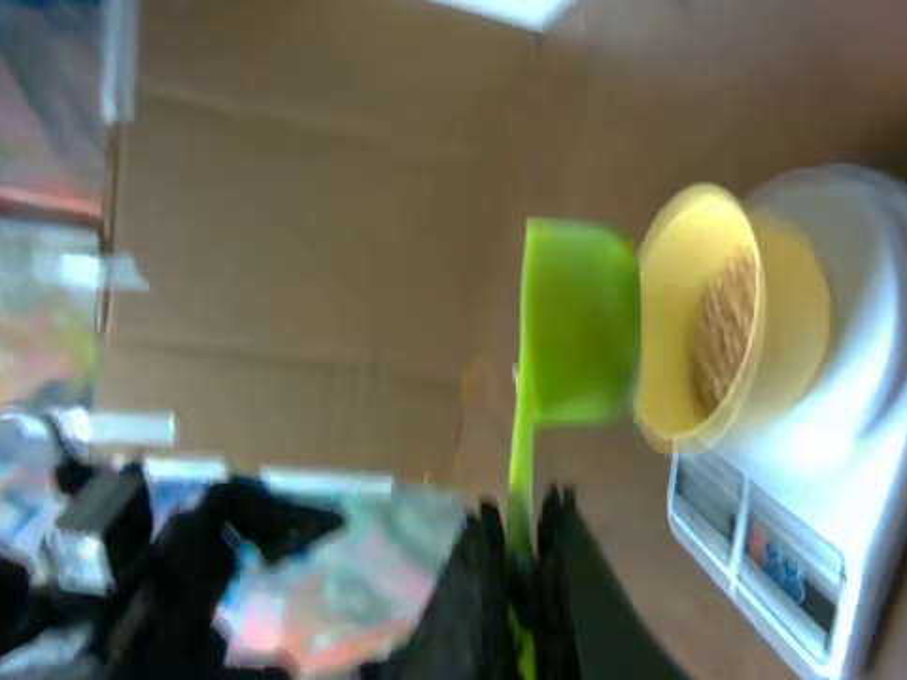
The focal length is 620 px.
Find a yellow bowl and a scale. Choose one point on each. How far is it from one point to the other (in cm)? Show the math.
Yellow bowl: at (703, 229), depth ≈ 31.3 cm
Scale: at (796, 501), depth ≈ 28.4 cm
Offset in the image plane ≈ 13.6 cm
Depth offset = 31.3 - 28.4 = 2.9 cm
Distance = √(offset in the image plane² + depth offset²) = √(13.6² + 2.9²) = 13.9 cm
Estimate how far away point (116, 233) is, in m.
0.94
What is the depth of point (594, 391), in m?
0.11
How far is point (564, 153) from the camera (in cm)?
76.2
